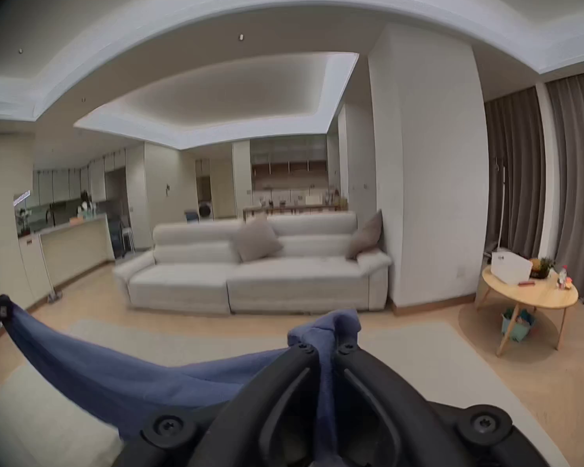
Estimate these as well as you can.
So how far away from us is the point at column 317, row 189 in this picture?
It's roughly 5.27 m from the lens.
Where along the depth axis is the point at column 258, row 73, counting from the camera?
2.50 m from the camera.
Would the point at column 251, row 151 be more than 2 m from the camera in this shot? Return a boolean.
True
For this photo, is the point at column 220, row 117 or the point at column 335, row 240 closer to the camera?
The closer one is the point at column 335, row 240.
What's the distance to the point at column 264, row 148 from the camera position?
I'd estimate 5.21 m.
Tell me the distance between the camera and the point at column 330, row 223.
I'd say 2.21 m.
